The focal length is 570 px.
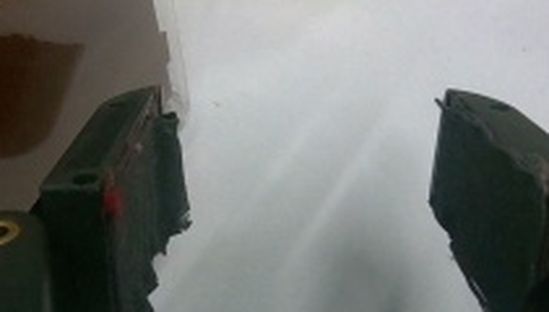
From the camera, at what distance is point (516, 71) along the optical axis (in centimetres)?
15.1

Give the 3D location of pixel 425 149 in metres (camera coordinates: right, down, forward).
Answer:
(0.036, -0.002, 0.137)

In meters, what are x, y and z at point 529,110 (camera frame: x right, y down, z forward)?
(0.064, -0.012, 0.144)

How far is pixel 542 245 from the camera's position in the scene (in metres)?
0.07

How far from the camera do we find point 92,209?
6.0 centimetres

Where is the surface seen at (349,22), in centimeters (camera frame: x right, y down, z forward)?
(2.2, -3.9, 16.1)

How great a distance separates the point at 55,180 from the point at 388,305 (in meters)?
0.08

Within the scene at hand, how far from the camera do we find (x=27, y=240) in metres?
0.06

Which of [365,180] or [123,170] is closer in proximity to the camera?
[123,170]

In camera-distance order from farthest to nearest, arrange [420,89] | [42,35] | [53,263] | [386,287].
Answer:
[420,89], [386,287], [42,35], [53,263]

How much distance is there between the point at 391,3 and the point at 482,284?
4.01 inches

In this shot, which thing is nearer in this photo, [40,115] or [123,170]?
[123,170]

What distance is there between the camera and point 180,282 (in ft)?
0.39

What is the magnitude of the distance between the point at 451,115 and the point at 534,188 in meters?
0.02

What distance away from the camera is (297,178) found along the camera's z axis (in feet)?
0.43

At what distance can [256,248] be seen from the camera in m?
0.12

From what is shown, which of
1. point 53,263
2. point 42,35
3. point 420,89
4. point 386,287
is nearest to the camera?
point 53,263

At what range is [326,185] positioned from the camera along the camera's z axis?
0.13m

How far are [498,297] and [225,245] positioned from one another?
6.0 centimetres

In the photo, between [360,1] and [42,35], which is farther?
[360,1]

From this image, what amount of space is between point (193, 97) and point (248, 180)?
0.03 meters

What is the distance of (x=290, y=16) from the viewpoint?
162 mm
